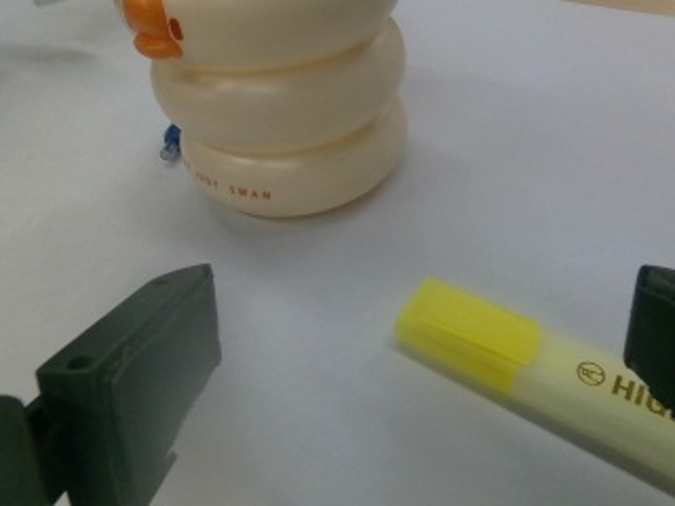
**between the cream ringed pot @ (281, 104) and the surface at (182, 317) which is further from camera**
cream ringed pot @ (281, 104)

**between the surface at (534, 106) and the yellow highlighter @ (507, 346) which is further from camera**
surface at (534, 106)

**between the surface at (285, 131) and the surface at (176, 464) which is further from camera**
surface at (285, 131)

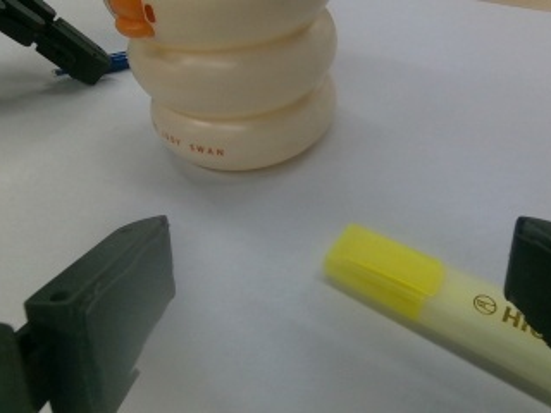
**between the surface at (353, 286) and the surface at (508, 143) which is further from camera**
surface at (508, 143)

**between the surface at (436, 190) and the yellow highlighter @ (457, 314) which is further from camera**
surface at (436, 190)

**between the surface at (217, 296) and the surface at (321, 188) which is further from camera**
surface at (321, 188)

